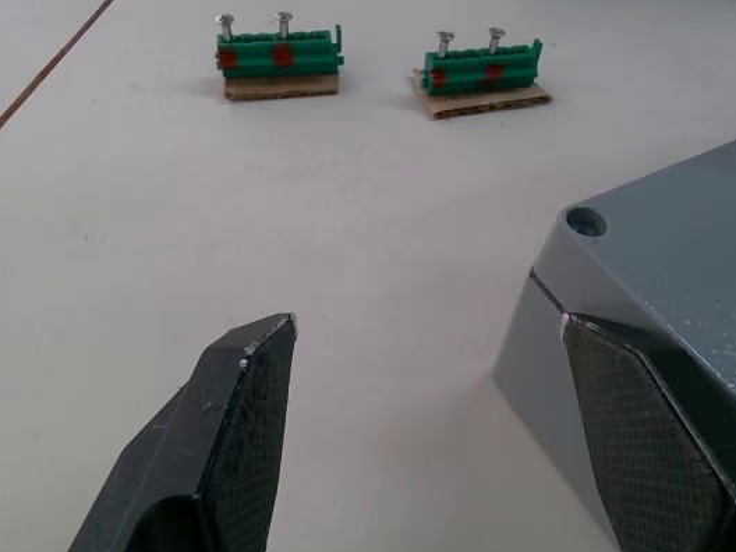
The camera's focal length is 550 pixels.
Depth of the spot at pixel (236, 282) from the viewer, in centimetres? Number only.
15.5
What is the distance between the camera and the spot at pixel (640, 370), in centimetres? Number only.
6.9
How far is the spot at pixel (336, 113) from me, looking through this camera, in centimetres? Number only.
20.9
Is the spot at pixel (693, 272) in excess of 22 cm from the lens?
No
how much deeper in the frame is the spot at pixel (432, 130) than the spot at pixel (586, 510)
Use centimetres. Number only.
8.6
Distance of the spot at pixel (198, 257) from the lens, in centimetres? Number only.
16.0
